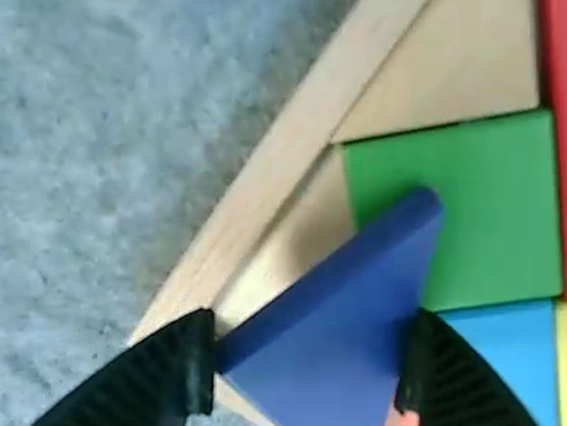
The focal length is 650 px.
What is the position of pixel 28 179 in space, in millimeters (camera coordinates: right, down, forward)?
(-53, -7, 135)

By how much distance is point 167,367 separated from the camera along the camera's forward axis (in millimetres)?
106

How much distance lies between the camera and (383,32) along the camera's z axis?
0.359ft

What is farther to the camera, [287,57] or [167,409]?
[287,57]

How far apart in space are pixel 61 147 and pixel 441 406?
0.285 feet

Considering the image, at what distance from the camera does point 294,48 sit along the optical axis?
0.393ft

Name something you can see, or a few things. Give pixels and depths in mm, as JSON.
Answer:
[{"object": "green square", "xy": [467, 201], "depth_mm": 119}, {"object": "square wooden tray", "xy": [365, 39], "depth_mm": 110}, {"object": "tan triangle", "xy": [467, 50], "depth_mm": 110}, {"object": "dark blue triangle", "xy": [343, 340], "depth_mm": 114}]

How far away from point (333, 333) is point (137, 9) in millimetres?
68

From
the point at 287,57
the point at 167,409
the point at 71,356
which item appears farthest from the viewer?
the point at 71,356

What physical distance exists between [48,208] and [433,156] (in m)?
0.08

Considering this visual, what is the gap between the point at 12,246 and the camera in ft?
0.47

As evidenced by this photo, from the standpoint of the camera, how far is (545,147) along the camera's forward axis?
0.375 feet

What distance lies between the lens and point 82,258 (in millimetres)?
142

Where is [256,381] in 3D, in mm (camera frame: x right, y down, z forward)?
(-5, 29, 113)

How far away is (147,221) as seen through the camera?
0.14 metres

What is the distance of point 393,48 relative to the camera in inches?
4.35

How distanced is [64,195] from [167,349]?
0.05 m

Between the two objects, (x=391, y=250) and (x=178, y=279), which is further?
(x=178, y=279)
